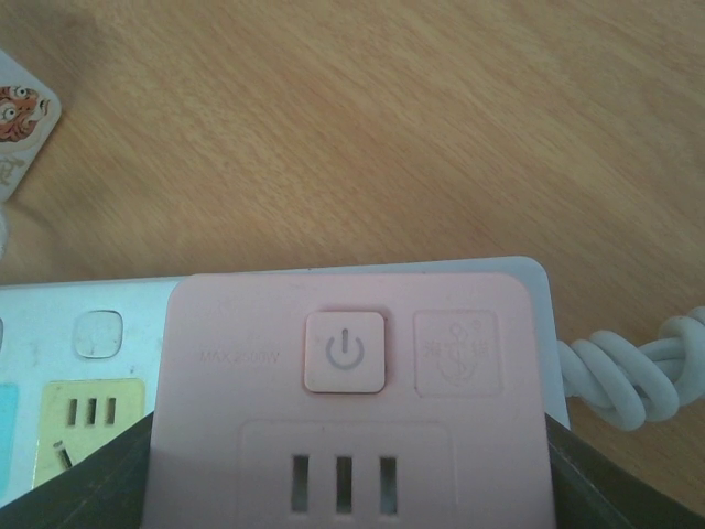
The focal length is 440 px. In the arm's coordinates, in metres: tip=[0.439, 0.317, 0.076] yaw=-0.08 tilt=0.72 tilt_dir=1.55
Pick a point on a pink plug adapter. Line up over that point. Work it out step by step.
Pink plug adapter: pixel (366, 399)
Where the gripper would land: (352, 414)
Error right in the image ≈ 0.004 m
Error up in the image ≈ 0.004 m
Image right, in the arm's axes = (cos(yaw), sin(yaw)) = (cos(-0.08), sin(-0.08)) = (0.997, -0.080)
Image up, in the arm's axes = (-sin(yaw), cos(yaw)) = (0.080, 0.997)
Move = error right · image right + error up · image up = 0.004 · (0.997, -0.080) + 0.004 · (0.080, 0.997) = (0.004, 0.004) m
New position = tip + move = (0.439, 0.317) + (0.004, 0.004) = (0.443, 0.321) m
Length of the move = √(0.004² + 0.004²) = 0.006 m
Lined up before moving (within 0.02 m)? 0.006 < 0.02, so yes
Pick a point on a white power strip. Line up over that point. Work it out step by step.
White power strip: pixel (40, 314)
Where the gripper would land: (352, 414)
Error right in the image ≈ -0.106 m
Error up in the image ≈ 0.028 m
Image right, in the arm's axes = (cos(yaw), sin(yaw)) = (cos(-0.08), sin(-0.08)) = (0.997, -0.080)
Image up, in the arm's axes = (-sin(yaw), cos(yaw)) = (0.080, 0.997)
Move = error right · image right + error up · image up = -0.106 · (0.997, -0.080) + 0.028 · (0.080, 0.997) = (-0.103, 0.036) m
New position = tip + move = (0.439, 0.317) + (-0.103, 0.036) = (0.336, 0.353) m
Length of the move = √((-0.103)² + 0.036²) = 0.109 m
Lined up before moving (within 0.02 m)? 0.109 ≥ 0.02, so no
